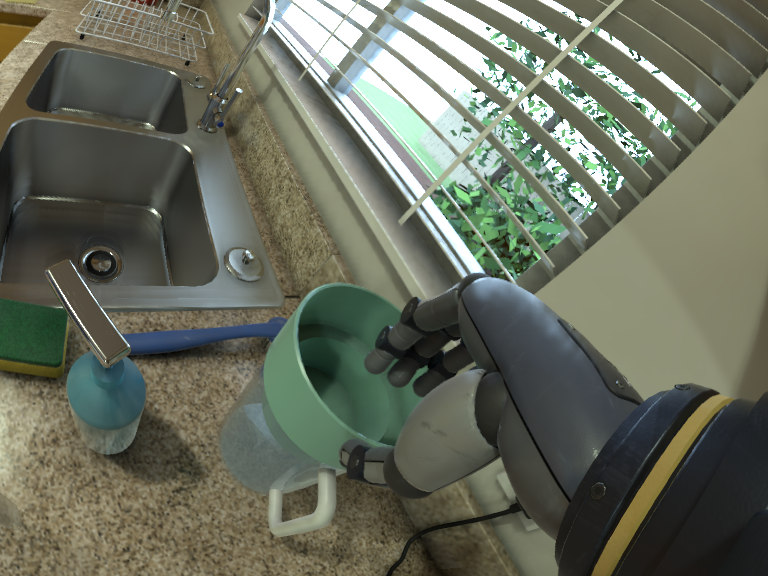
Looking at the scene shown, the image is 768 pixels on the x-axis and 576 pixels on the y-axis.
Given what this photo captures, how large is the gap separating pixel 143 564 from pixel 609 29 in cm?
75.6

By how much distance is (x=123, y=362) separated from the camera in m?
0.21

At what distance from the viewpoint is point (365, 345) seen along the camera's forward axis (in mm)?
340

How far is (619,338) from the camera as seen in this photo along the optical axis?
290mm

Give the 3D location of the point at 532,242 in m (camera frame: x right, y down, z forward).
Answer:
(0.161, -0.049, 0.366)

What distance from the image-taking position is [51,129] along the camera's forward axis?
401 mm

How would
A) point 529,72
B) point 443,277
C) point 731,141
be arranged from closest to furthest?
point 731,141 < point 529,72 < point 443,277

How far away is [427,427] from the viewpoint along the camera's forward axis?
99 mm

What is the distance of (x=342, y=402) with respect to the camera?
334 mm

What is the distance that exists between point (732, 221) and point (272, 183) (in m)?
0.68

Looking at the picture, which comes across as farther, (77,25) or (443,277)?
(77,25)

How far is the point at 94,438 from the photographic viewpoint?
209 millimetres

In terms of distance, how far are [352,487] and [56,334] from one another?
37.8cm

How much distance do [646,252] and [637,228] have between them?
24mm

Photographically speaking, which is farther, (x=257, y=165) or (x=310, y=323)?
(x=257, y=165)

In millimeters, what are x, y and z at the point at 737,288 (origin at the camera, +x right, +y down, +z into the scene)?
(317, 0, 212)

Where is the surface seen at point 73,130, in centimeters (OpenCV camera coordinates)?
(-55.8, -28.3, 43.4)

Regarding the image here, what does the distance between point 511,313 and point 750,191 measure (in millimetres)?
324

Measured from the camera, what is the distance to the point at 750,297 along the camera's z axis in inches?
7.99

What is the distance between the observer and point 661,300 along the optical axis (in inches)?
10.38

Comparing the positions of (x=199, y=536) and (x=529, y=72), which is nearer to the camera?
(x=199, y=536)

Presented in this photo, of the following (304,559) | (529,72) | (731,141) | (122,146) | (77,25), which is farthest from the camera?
(77,25)

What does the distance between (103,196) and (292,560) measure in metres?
0.73
